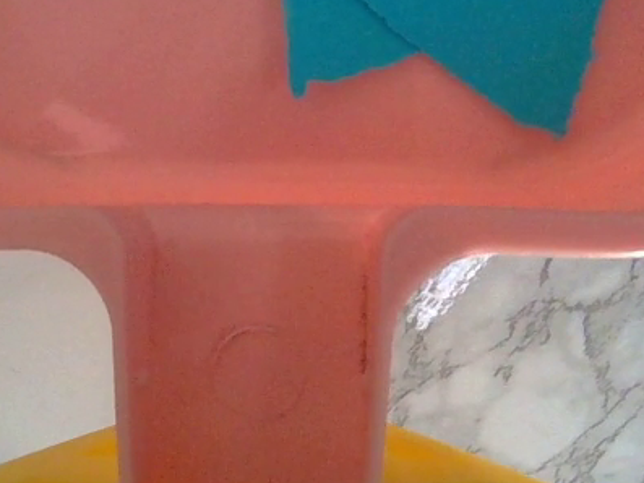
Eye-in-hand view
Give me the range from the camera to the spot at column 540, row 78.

11.0 cm.

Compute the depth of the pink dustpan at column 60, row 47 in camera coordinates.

9.9 cm.

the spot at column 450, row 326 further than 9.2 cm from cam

Yes.

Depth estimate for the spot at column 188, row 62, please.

10.2 cm.

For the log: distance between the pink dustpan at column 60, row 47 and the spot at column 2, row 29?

1.0 cm.

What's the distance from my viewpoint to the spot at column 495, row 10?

10.8 cm.

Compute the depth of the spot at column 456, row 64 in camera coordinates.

11.0 cm.

